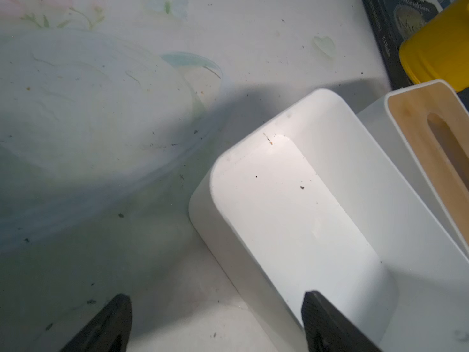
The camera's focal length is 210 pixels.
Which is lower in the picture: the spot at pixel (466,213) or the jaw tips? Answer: The jaw tips.
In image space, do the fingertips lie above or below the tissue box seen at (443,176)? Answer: Below.
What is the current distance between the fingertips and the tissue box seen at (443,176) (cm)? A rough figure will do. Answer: About 20 cm.
